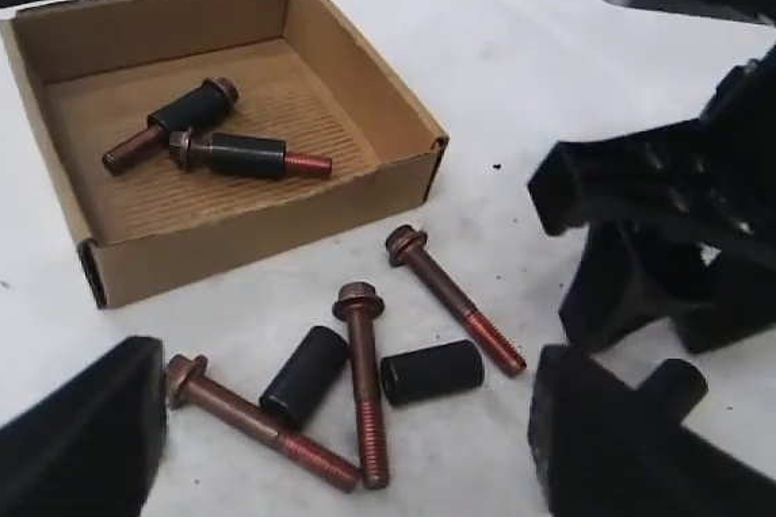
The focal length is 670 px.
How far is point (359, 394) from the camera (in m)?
0.233
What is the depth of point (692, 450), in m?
0.083
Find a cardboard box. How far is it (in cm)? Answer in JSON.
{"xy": [96, 62], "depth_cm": 34.7}
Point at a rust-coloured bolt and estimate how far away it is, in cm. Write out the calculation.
Position in the image: (404, 245)
Opposite edges: (394, 230), (506, 374)
Size in pixels = √((506 − 394)² + (374 − 230)²) = 182 px
Physical size ≈ 7.2 cm
Distance from the camera = focal length × physical size / size in pixels = 670 × 7.2 / 182 = 26.5 cm
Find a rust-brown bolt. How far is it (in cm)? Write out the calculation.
Position in the image: (359, 303)
Opposite edges: (358, 282), (364, 486)
Size in pixels = √((364 − 358)² + (486 − 282)²) = 204 px
Physical size ≈ 7.3 cm
Distance from the camera = focal length × physical size / size in pixels = 670 × 7.3 / 204 = 24.0 cm
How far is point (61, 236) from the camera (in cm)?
27.8
